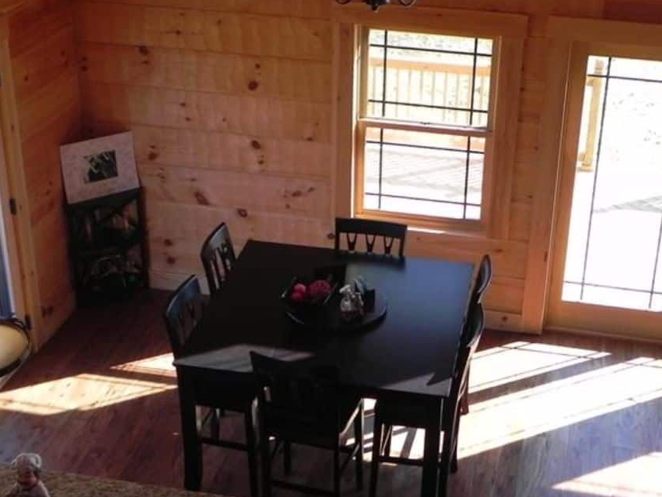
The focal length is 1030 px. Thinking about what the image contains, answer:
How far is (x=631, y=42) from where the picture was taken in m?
5.68

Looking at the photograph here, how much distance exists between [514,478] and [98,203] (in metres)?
3.12

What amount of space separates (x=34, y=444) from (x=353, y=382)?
2.06 metres

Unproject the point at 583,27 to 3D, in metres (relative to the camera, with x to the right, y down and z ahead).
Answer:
(1.42, -1.24, 5.71)

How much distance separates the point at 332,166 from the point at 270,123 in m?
0.47

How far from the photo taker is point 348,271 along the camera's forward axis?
550 cm

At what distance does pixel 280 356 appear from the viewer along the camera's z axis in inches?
186

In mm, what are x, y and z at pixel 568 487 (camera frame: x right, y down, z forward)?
(1216, 1226, 5267)

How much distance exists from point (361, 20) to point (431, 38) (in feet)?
1.41

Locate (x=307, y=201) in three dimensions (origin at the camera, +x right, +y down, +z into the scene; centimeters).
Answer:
(-15, -30, 658)

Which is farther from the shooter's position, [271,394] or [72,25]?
[72,25]

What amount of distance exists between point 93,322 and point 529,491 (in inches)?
120

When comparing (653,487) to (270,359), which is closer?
(270,359)

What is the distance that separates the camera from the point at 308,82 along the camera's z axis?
20.5 ft

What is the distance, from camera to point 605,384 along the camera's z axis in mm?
6088

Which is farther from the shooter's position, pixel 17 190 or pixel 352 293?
pixel 17 190

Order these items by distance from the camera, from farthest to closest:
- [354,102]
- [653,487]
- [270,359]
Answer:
1. [354,102]
2. [653,487]
3. [270,359]

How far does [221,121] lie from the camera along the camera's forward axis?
21.3 feet

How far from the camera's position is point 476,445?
220 inches

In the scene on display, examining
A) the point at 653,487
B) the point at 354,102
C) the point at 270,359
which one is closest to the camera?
the point at 270,359

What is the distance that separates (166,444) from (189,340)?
97 centimetres

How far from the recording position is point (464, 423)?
5.76 meters

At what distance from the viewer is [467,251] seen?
644cm
